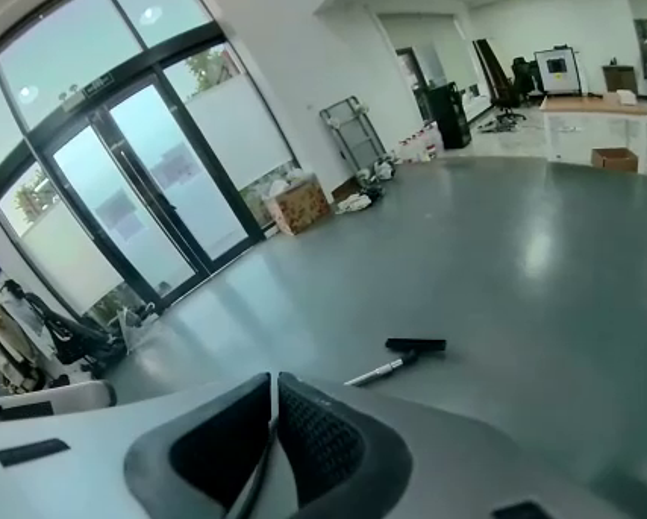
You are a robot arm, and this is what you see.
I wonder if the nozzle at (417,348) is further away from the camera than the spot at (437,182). no
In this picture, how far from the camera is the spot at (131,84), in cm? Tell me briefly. Approximately 156 cm.
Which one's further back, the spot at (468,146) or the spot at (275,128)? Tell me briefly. That's the spot at (468,146).
